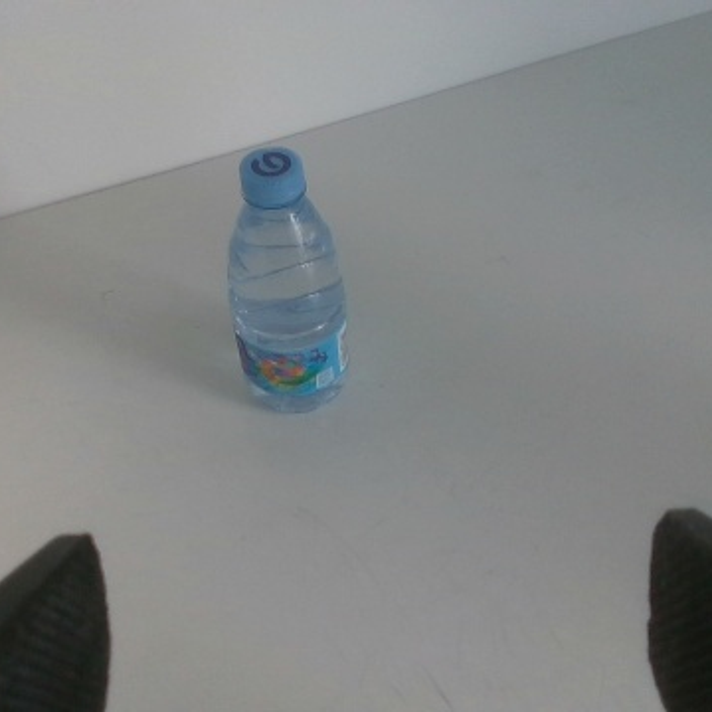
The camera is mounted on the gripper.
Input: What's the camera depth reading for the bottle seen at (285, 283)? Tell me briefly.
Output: Somewhere near 45.9 cm.
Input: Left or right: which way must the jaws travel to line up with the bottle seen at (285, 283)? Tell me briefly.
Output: The answer is left.
